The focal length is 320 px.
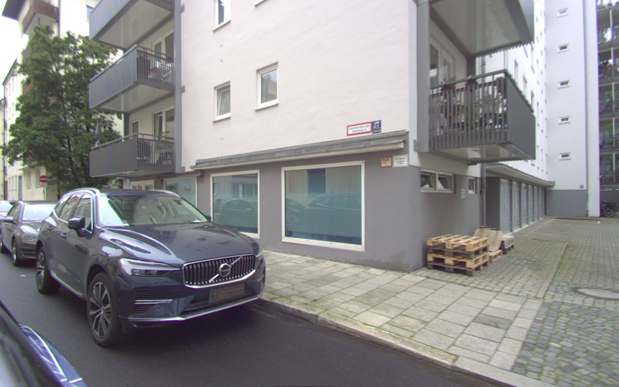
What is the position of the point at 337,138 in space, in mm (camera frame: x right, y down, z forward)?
(692, -1120, 6846)

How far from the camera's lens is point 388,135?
6.01 m

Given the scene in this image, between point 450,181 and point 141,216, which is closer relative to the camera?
point 141,216

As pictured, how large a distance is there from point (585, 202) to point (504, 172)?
61.7 feet

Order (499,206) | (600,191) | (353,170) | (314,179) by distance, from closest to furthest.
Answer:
(353,170), (314,179), (499,206), (600,191)

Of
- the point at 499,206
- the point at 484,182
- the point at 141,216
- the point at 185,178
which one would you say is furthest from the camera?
the point at 499,206

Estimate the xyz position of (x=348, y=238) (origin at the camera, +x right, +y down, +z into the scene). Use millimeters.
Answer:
(944, 958, 6932)

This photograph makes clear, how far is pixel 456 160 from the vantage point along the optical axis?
780 cm

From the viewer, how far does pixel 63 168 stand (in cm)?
2230

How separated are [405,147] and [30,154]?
2752 centimetres

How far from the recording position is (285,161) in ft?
25.8

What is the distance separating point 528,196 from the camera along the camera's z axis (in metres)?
17.7

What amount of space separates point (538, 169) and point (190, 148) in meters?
21.3

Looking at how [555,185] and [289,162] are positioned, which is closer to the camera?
[289,162]

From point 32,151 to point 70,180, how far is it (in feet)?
9.77

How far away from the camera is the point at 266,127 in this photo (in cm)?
833

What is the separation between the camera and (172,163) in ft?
36.5

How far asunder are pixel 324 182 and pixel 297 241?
1.47m

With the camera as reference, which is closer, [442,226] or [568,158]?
[442,226]

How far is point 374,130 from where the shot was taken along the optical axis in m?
6.27

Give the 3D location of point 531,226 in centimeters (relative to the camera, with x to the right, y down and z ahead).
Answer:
(1233, 178, 1750)

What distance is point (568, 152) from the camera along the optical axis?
24.6 meters

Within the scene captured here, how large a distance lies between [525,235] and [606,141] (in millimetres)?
22041
